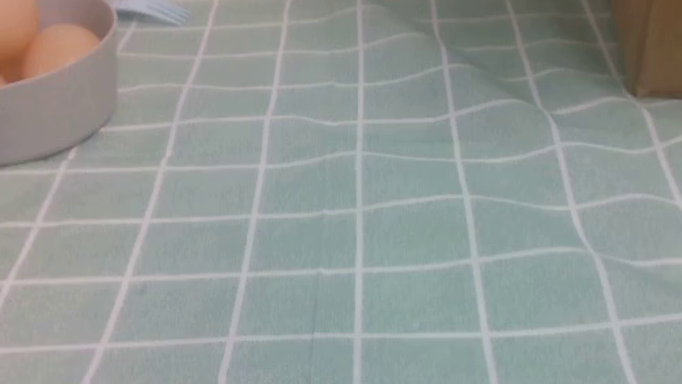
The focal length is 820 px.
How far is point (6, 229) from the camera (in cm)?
36.6
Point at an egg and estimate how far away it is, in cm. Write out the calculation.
Position in the image: (60, 45)
Endpoints: (22, 63), (89, 30)
Apparent span = √((89 - 22)² + (63 - 30)²) = 75 px
Physical span ≈ 3.7 cm
Depth = focal length × physical span / apparent span = 820 × 3.7 / 75 = 40.5 cm
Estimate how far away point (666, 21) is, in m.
0.400
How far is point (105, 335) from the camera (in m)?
0.314
